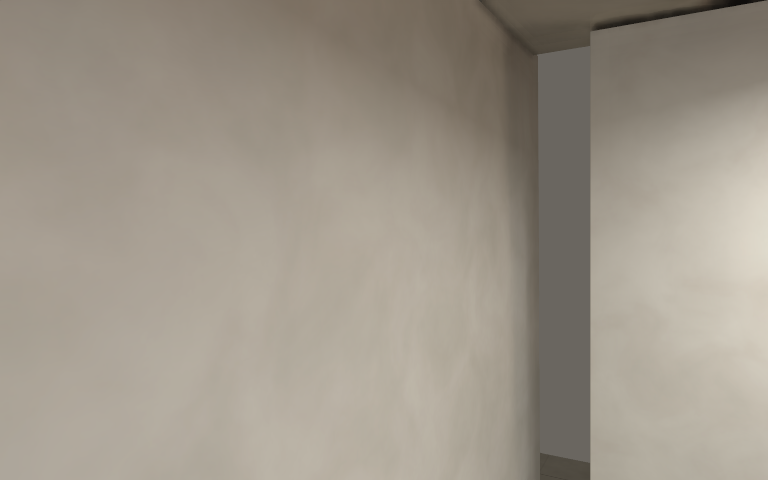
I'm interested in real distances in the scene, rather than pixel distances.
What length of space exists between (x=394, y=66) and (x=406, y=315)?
26.81 inches

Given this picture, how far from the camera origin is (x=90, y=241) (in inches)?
27.37

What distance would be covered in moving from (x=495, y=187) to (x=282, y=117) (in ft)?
4.355

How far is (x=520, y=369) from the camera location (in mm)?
2533

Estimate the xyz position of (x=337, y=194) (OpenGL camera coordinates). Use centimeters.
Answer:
(-10.4, 10.2, -118.8)

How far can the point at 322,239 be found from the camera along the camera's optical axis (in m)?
1.140

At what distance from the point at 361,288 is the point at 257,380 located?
0.384m

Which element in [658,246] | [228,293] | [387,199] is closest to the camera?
[228,293]

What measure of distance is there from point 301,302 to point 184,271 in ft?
0.988

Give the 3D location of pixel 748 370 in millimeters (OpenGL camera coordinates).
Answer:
(1412, -506, -2051)

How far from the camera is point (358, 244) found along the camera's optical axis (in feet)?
4.155

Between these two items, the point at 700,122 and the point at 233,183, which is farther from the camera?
the point at 700,122

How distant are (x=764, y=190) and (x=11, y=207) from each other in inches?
91.66

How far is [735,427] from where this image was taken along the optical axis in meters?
2.082

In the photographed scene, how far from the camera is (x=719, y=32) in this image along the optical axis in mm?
2041

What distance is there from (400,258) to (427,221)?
0.670 feet

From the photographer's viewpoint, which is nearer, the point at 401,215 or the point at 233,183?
the point at 233,183

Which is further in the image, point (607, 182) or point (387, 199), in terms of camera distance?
point (607, 182)

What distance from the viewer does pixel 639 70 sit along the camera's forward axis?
7.163 ft

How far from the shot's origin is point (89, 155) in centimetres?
69.3

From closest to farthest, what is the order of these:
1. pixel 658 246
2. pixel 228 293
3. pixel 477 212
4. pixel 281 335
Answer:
pixel 228 293
pixel 281 335
pixel 477 212
pixel 658 246

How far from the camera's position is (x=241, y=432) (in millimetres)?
935

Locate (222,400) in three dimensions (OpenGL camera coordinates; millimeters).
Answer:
(-273, -272, -896)
